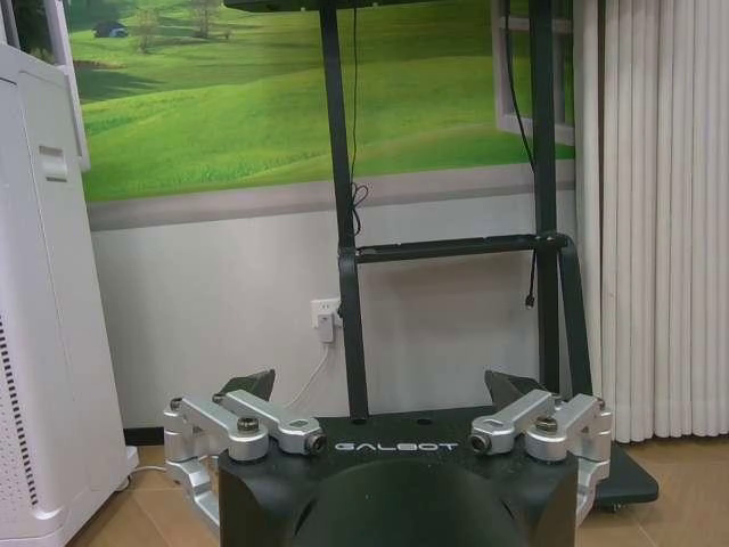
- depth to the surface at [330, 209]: 4.2 ft
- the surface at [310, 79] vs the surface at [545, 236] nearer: the surface at [545, 236]
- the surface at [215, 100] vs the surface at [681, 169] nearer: the surface at [681, 169]
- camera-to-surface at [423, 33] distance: 3.9 ft
